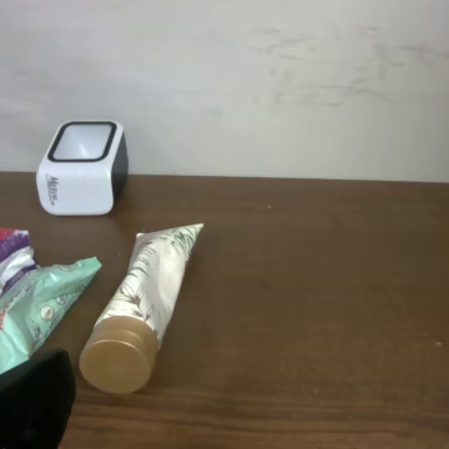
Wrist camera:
[request] Filling the blank in 'the mint-green packet at (x=9, y=334) is to the ___ of the tube', which word makes it true, left or right?
[reply] left
[request] Keeping the mint-green packet at (x=9, y=334) visible while masking the tube, from which side of the image should a card slide in: right or left?
[reply] right
